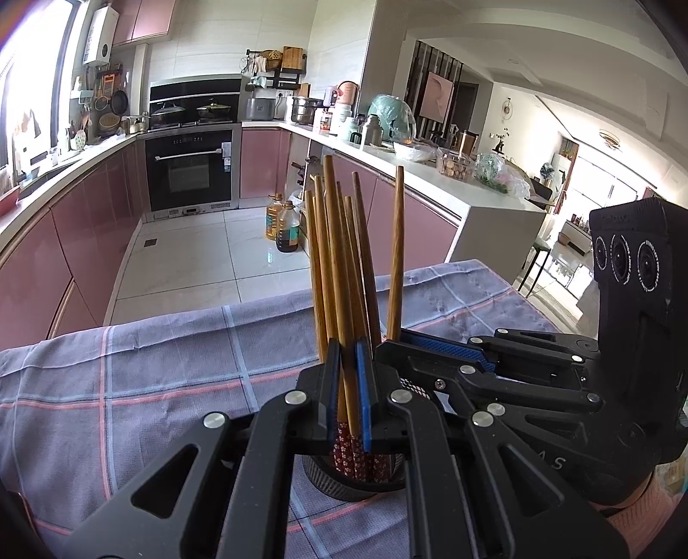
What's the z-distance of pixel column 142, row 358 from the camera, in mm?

215 mm.

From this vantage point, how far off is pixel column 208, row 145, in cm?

172.9 cm.

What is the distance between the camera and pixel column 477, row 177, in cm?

96.8 cm.

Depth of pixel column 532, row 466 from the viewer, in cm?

4.3 cm.

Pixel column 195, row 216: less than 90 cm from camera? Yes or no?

No.

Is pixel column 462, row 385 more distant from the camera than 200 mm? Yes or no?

No.

